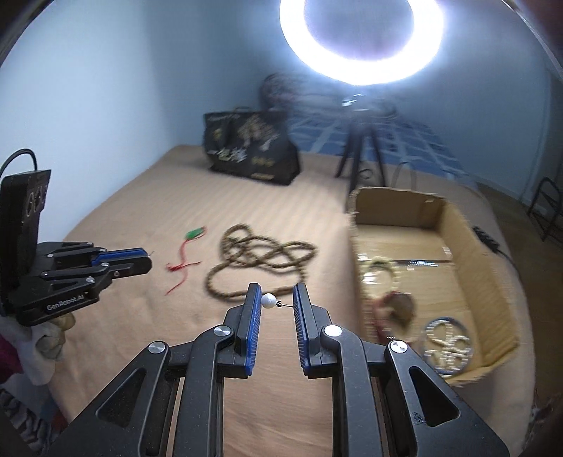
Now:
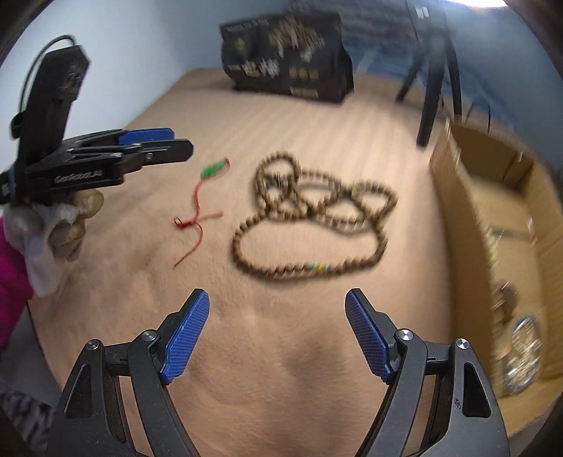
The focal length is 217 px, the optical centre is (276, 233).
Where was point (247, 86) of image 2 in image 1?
[221, 169]
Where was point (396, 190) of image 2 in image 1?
[317, 245]
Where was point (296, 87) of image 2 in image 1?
[257, 172]
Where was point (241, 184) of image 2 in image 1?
[213, 243]
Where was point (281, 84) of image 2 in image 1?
[246, 169]
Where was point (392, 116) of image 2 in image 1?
[329, 189]
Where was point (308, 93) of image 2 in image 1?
[265, 177]
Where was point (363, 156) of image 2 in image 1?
[298, 224]
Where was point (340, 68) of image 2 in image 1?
[289, 156]
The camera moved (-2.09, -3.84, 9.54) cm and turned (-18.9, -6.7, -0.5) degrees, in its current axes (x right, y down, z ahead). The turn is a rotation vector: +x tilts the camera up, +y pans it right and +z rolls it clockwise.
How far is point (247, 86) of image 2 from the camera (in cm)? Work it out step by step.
Same point in image 1: (221, 169)
Lens distortion: too large to triangulate
Estimated depth ≈ 33.4 cm
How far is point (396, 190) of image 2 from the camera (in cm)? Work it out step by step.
Same point in image 1: (317, 245)
Lens distortion: too large to triangulate
Estimated depth ≈ 17.9 cm
